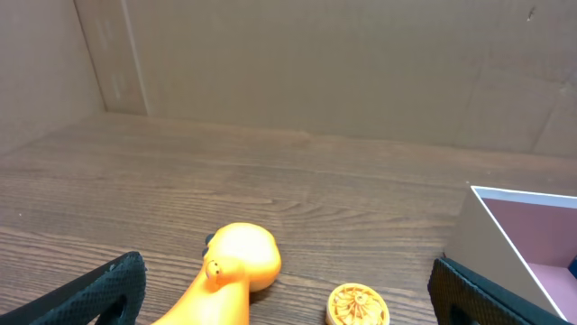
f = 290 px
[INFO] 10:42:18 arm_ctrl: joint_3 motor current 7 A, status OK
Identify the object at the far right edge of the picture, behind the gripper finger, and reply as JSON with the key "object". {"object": "open box with a pinkish-purple inside"}
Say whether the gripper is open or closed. The gripper is open.
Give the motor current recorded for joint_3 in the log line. 7 A
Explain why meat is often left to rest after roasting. Resting lets the juices settle back through the meat, so less runs out when it is cut.
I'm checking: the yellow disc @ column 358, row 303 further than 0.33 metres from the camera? No.
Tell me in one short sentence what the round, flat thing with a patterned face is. It is a small yellow-orange disc that looks like a toy wheel.
